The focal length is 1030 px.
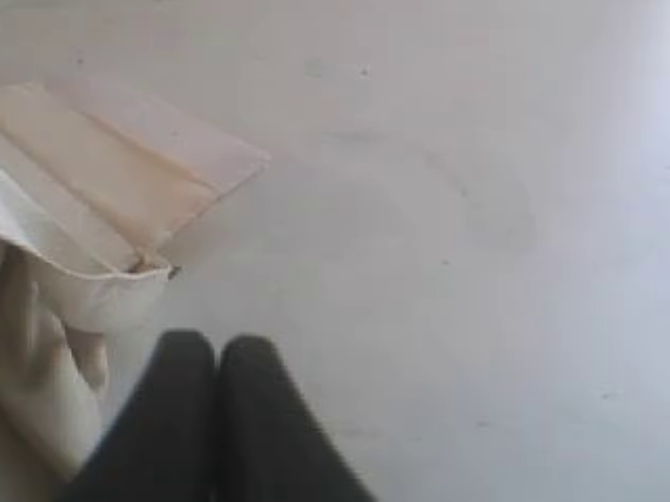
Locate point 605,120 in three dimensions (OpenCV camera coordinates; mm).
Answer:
(110, -54, 437)

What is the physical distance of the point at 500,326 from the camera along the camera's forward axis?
1.130ft

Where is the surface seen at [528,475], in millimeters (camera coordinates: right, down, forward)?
(52, 61, 303)

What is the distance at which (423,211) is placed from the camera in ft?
1.258

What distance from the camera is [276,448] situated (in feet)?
0.303

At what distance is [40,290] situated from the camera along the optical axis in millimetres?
268

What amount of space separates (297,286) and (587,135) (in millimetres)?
151

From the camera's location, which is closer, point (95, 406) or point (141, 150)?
point (95, 406)

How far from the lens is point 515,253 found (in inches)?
14.64

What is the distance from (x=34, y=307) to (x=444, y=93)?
0.228 m

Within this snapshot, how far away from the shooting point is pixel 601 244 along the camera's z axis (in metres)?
0.380

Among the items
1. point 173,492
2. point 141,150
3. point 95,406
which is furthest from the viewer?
point 141,150

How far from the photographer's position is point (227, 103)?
423 mm

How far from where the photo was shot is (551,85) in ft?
1.491

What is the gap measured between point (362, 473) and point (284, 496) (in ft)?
0.711

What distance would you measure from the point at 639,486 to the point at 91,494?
0.813ft

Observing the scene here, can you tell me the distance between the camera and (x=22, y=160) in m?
0.365

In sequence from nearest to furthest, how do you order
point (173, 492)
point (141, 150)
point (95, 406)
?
point (173, 492)
point (95, 406)
point (141, 150)

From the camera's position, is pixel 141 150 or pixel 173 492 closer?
pixel 173 492

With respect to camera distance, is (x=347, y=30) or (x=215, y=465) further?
(x=347, y=30)

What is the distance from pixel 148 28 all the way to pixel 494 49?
158 mm

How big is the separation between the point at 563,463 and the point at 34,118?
0.223 metres

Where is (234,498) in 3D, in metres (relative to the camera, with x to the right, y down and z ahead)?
(-0.009, 0.021, 0.091)
